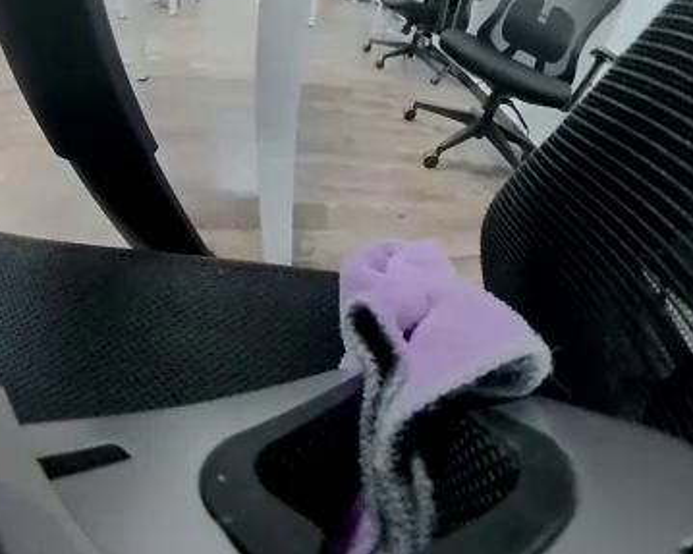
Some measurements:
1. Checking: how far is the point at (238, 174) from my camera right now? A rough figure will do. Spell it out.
eight hundred fifty-eight millimetres
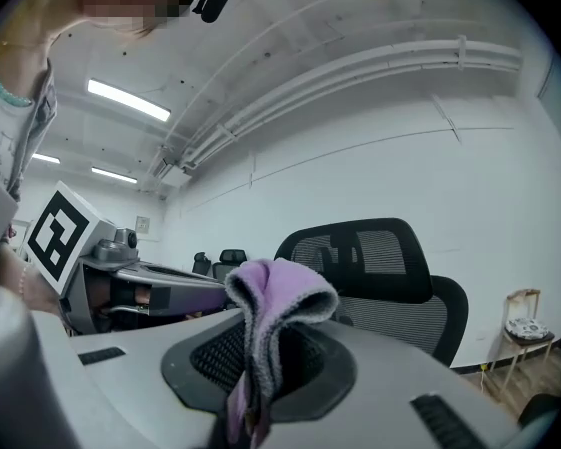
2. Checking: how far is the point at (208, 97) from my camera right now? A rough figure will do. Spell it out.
one thousand nine hundred seventy-six millimetres
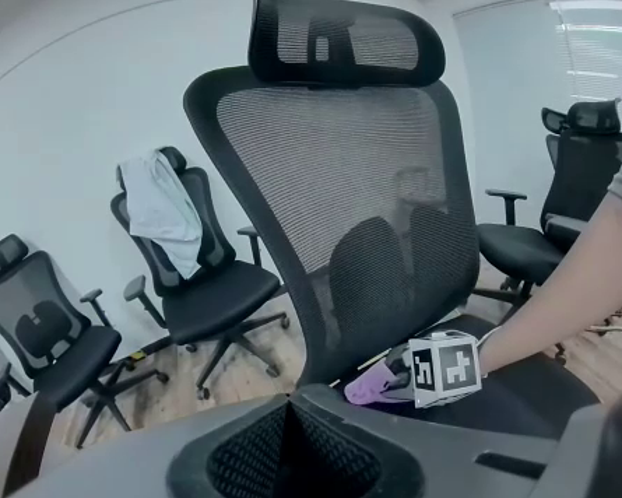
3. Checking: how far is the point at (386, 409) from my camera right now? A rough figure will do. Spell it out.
three hundred seven millimetres
